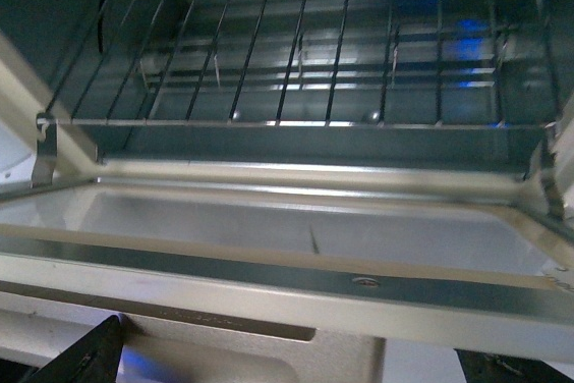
Q: Check the distance from my fingertips to the bar handle at (x=178, y=360). Report lengths in inches. Round it.
A: 1
